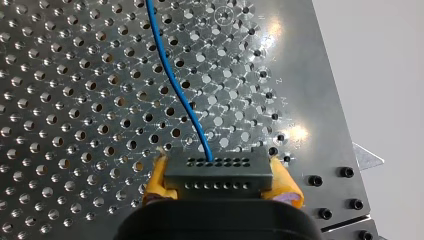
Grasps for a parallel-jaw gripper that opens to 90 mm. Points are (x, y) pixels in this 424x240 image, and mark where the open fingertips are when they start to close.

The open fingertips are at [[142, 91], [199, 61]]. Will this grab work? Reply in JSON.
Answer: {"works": true}

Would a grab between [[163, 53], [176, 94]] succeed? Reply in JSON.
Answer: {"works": false, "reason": "finger_hits_object"}

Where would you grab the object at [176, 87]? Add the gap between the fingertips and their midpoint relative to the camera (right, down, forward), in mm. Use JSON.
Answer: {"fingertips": [[150, 82], [189, 65]], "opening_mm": 26, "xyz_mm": [-27, -34, 188]}

